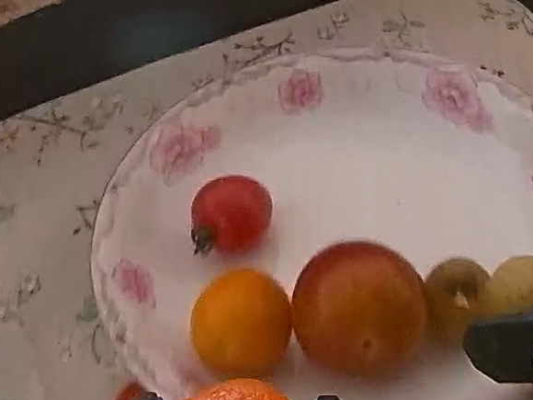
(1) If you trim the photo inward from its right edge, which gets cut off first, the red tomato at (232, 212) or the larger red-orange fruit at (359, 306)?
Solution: the larger red-orange fruit
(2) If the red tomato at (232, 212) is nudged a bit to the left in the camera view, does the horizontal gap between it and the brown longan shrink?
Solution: no
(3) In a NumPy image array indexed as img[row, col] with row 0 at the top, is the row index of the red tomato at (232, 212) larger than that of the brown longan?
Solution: no
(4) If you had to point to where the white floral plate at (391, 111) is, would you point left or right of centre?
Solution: right
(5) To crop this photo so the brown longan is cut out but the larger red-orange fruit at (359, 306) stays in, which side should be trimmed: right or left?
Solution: right
